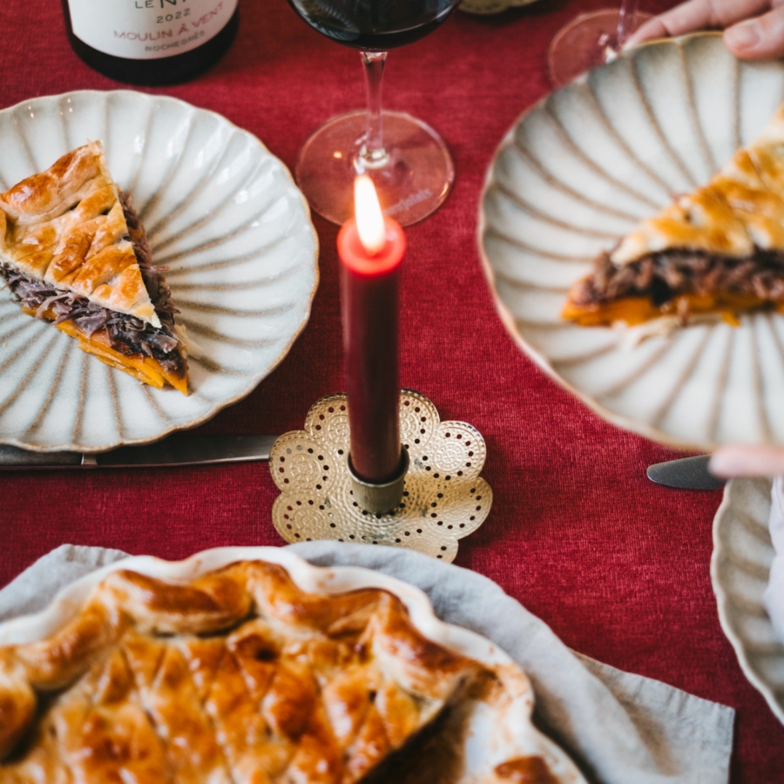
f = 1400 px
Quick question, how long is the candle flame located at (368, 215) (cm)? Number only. 2.8
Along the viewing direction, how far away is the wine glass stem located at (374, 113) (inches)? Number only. 27.5
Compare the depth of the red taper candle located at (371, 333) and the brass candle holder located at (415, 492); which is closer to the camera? red taper candle
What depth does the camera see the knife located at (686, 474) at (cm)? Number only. 61.4
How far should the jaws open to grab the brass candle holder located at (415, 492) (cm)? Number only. 9.3
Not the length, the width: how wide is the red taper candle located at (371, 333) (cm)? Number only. 1.9
